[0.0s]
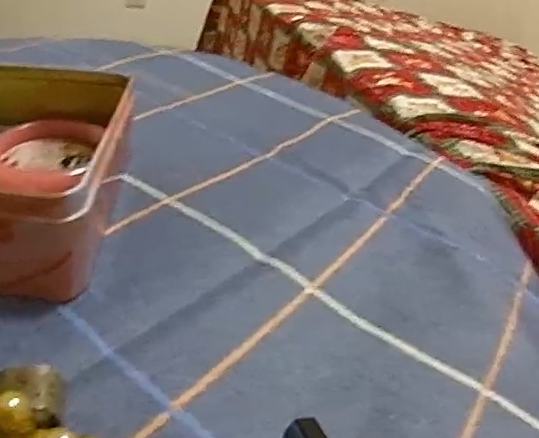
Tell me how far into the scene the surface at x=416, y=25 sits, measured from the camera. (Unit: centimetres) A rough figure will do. The surface at x=416, y=25 sits about 133 centimetres away.
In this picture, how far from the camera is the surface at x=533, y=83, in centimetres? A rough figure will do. The camera is 113 centimetres from the surface at x=533, y=83.
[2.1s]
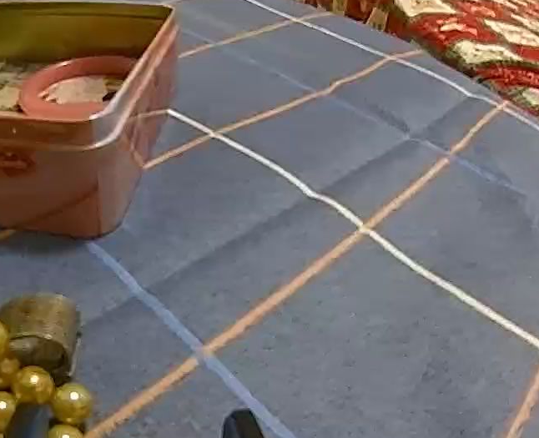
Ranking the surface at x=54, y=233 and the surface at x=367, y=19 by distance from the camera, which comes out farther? The more distant is the surface at x=367, y=19.
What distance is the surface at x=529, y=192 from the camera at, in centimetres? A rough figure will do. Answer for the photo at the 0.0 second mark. 42 centimetres or so.
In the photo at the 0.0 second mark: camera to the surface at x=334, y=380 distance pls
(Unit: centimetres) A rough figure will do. 18 centimetres.
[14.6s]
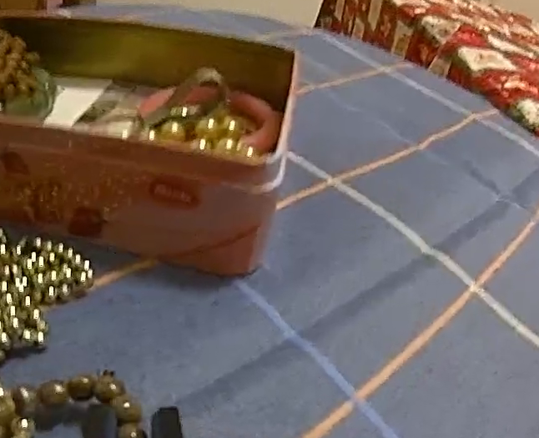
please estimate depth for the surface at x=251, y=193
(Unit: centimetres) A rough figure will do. About 17 centimetres from the camera.
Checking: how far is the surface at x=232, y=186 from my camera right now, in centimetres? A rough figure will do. I'd say 17 centimetres.
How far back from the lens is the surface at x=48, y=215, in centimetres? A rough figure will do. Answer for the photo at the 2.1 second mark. 17 centimetres or so.
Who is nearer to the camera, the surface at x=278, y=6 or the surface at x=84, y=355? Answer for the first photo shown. It looks like the surface at x=84, y=355 is nearer.
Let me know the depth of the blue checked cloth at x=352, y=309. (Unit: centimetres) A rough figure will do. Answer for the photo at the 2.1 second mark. Somewhere near 17 centimetres.
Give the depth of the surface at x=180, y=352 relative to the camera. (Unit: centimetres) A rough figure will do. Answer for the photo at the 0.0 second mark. About 18 centimetres.
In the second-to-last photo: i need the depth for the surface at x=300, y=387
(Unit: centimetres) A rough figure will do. Maybe 14 centimetres.
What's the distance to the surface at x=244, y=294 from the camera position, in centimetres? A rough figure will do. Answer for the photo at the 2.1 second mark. It's about 17 centimetres away.
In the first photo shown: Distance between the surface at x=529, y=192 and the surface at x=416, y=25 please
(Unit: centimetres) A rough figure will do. 106 centimetres or so.
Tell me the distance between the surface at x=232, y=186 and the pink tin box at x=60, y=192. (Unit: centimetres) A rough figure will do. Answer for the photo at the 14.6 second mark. Just about 6 centimetres.
